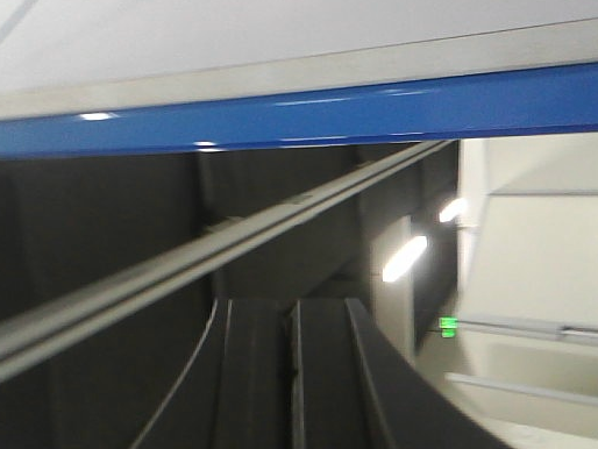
**Question:** Looking at this photo, would you say the spot at (177, 134) is nearer to the camera than the spot at (431, 59)? (yes/no)
**Answer:** no

**Question:** Tell me the distance from the viewpoint to the spot at (221, 85). (in metres) A rough figure will do. Answer in a sentence.
**Answer:** I'd say 0.54 meters.

**Question:** At what distance from the camera does the spot at (192, 27) appear, in metres? A rough figure will do. Answer in a sentence.
**Answer:** That's 0.56 meters.

**Question:** From the camera, how far is the spot at (364, 364), in metres? A rough figure will do. Answer in a sentence.
**Answer:** The spot at (364, 364) sits about 0.09 meters away.

**Question:** Guess how far the spot at (303, 65) is from the lens. (in metres) A rough figure will do. Tell me briefly.
**Answer:** Roughly 0.49 meters.

**Question:** Can you measure the spot at (221, 85) to the spot at (192, 27), in metres? A rough figure will do. Tell me briefly.
**Answer:** Somewhere around 0.07 meters.

**Question:** Guess how far the spot at (327, 427) is from the lens. (in metres) A rough figure will do. Tell me briefly.
**Answer:** Estimated at 0.08 meters.

**Question:** Could you work out the distance between the spot at (327, 427) and the spot at (431, 59), in metres? A rough figure will do. Tell me briefly.
**Answer:** Looks like 0.40 meters.

